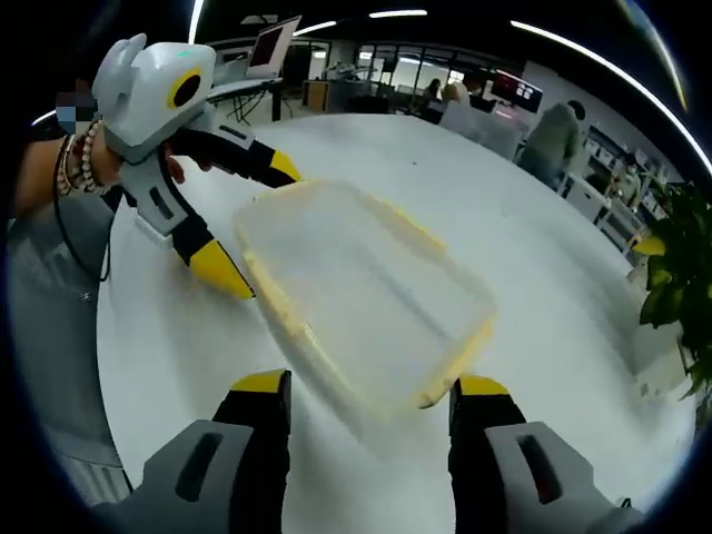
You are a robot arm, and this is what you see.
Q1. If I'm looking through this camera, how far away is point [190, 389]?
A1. approximately 12.2 cm

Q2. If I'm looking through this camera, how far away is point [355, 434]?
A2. approximately 12.8 cm

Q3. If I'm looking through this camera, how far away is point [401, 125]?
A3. approximately 76.4 cm

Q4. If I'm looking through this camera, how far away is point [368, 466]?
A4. approximately 11.3 cm

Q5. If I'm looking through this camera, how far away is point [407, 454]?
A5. approximately 12.1 cm

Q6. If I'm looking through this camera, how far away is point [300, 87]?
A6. approximately 446.8 cm

